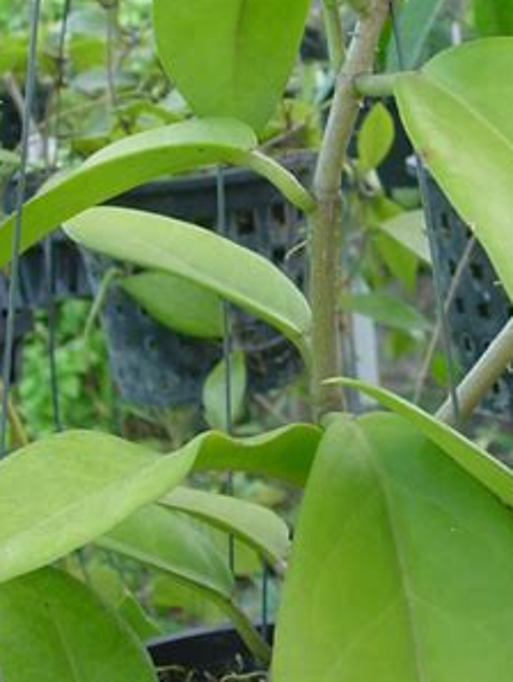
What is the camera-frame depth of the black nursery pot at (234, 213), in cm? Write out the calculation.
Edge pixels: (199, 173), (199, 414)
Physical span parallel to the image plane: about 17.3 cm
Apparent span = 414 - 173 = 241 px
Focal length: about 1520 px
Distance = focal length * physical span / apparent span = 1520 * 17.3 / 241 = 109.1 cm
